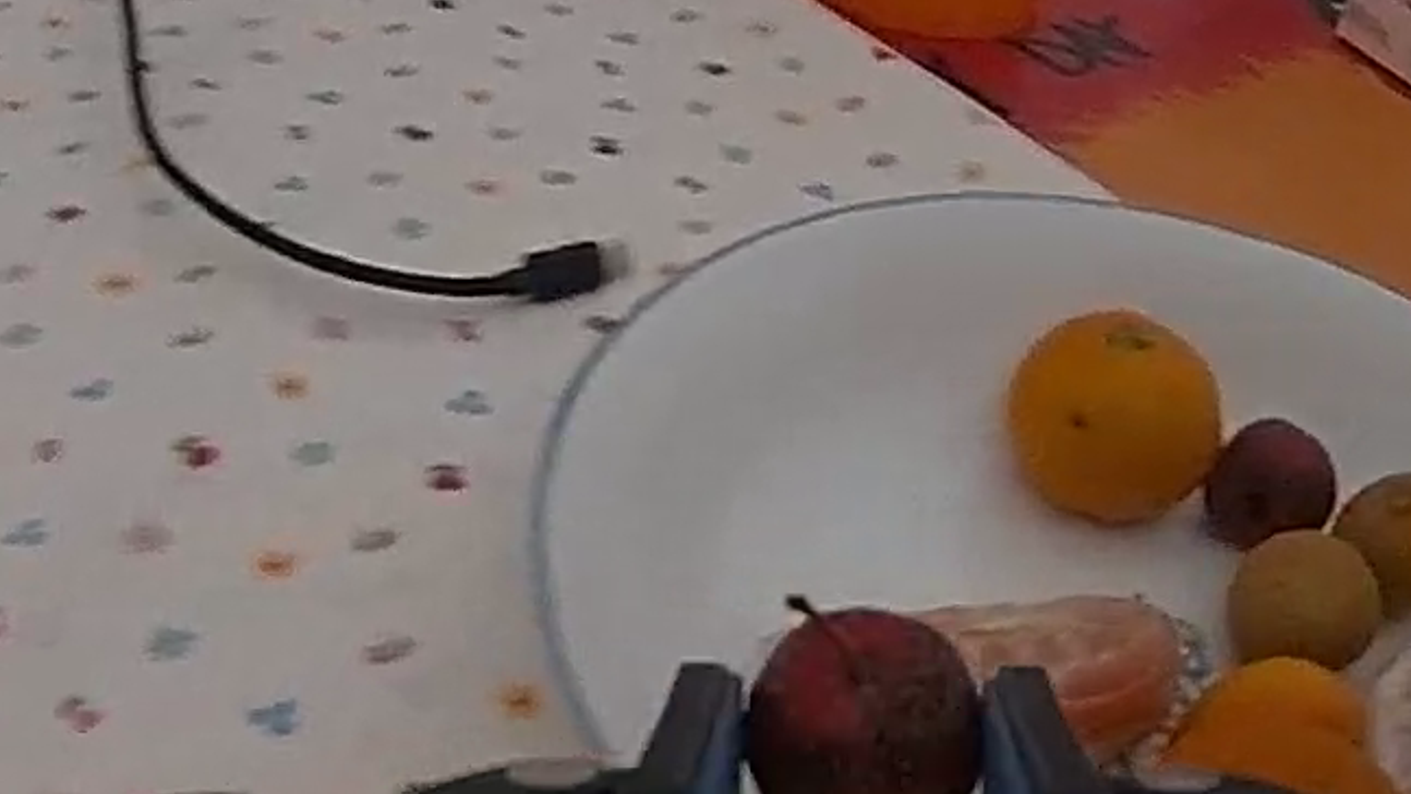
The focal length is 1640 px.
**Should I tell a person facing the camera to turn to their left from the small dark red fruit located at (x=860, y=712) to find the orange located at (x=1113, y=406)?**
Yes.

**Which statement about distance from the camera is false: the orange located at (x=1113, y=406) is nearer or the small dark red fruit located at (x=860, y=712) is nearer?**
The orange is nearer.

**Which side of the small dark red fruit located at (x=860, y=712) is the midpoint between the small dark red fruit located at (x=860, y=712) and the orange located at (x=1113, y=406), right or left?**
Right.

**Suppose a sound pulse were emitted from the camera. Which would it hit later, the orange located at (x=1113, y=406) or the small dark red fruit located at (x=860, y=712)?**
The orange.

